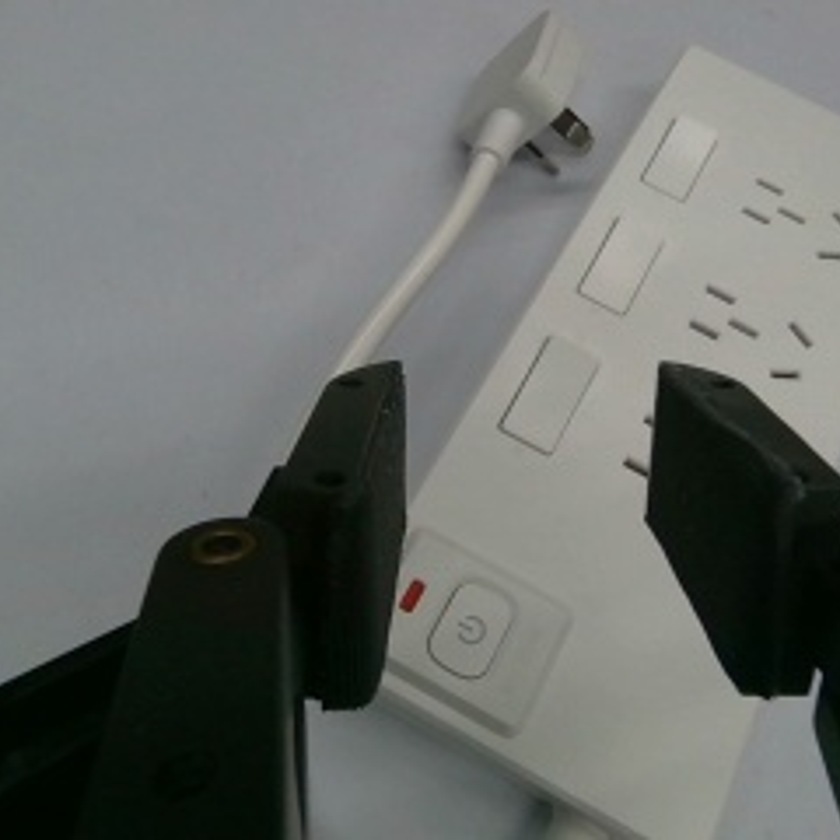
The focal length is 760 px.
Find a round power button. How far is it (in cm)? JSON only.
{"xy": [474, 631], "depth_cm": 15.3}
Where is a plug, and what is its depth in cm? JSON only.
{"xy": [533, 78], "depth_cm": 20.6}
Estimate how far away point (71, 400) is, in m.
0.188
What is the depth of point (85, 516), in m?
0.177
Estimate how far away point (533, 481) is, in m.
0.171
